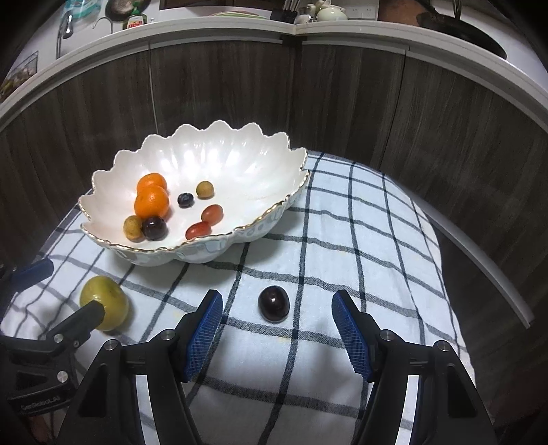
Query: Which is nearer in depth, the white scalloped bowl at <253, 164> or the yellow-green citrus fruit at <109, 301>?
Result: yellow-green citrus fruit
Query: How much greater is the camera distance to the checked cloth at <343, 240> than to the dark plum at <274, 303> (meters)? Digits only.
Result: 0.075
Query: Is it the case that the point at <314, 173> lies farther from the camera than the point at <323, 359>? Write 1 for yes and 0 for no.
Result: 1
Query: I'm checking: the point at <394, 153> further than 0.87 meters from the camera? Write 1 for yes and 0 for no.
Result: 0
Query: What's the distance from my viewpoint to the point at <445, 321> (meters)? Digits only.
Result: 0.145
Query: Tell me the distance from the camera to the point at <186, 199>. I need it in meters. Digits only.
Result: 0.242
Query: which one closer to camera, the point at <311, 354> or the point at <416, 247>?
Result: point at <311, 354>
